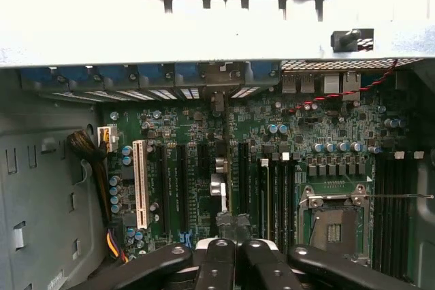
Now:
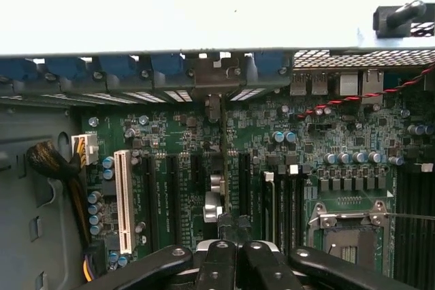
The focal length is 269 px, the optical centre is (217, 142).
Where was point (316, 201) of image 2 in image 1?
[305, 184]
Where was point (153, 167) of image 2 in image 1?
[165, 154]
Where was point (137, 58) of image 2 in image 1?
[162, 64]
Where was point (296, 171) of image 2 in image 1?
[287, 158]
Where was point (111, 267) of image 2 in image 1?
[129, 241]
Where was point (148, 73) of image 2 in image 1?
[170, 75]
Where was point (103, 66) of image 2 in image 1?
[139, 69]
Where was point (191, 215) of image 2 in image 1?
[197, 196]
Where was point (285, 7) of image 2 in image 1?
[271, 32]
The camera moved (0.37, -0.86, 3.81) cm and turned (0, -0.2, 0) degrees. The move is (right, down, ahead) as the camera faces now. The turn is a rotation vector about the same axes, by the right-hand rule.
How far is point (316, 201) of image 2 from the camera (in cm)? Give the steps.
Match in image 1: (305, 184)
Lens distortion: small
With the camera's turn undone = (305, 184) rotated by (0, 0.2, 0) degrees = (306, 184)
Disparity in y = 184 - 201 = -17 px
Pixels from centre = 184 - 142 = 42 px
Depth = (focal length * move down - pixels from centre * move ahead) / disparity = (269 * (-0.86) - 42 * 3.81) / (-17) = (-231.34 - 160.02) / (-17) = -391.36 / (-17) = 23.0 cm
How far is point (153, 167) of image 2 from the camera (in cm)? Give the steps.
Match in image 1: (165, 154)
Lens distortion: small
With the camera's turn undone = (165, 154) rotated by (0, 0.2, 0) degrees = (166, 154)
Disparity in x = 166 - 153 = 13 px
Pixels from centre = 166 - 217 = -51 px
Depth = (focal length * move right - pixels from centre * move ahead) / disparity = (269 * 0.37 - (-51) * 3.81) / 13 = (99.53 - (-194.31)) / 13 = 293.84 / 13 = 22.6 cm
